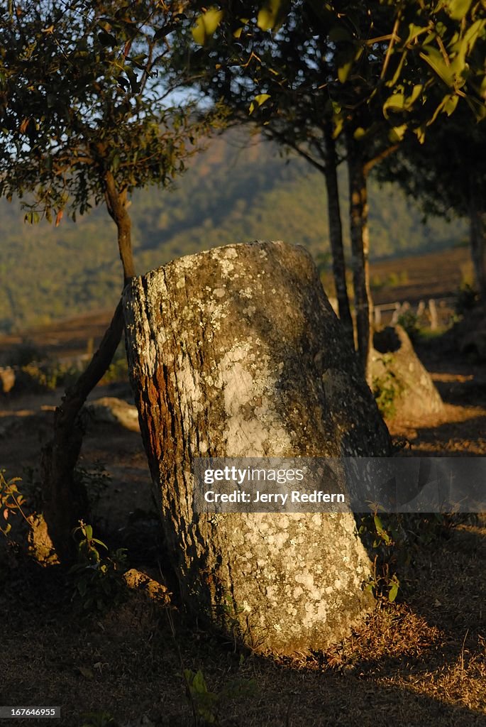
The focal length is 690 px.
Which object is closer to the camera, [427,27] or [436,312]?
[427,27]

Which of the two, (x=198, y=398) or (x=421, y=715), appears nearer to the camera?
(x=421, y=715)

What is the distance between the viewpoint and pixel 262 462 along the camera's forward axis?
4969 mm

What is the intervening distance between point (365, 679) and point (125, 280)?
13.4 feet

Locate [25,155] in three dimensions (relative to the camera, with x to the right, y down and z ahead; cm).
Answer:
(-203, -194, 641)

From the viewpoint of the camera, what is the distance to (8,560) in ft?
20.1

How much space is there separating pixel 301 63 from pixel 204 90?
1.57 meters

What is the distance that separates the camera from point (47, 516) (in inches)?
243

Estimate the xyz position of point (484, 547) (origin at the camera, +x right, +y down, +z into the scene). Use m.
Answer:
(2.15, 1.64, 6.13)

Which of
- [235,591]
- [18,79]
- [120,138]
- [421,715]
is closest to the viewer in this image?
[421,715]

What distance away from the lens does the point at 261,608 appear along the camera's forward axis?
4812 mm

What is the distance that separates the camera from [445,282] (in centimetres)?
7569

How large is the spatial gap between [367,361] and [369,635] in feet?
23.9

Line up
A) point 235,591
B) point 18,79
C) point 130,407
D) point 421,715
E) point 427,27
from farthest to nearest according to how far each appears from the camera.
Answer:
point 130,407
point 18,79
point 235,591
point 421,715
point 427,27

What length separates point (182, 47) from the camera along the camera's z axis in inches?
311

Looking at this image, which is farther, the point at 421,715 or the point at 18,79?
the point at 18,79

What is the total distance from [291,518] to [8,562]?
2.84 metres

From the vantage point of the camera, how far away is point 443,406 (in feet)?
40.5

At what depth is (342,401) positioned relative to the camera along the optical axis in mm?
5863

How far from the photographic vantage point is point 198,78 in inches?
311

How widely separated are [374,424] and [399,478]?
72cm

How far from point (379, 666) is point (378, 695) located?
1.16ft

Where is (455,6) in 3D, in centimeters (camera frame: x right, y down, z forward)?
(94, -157, 303)
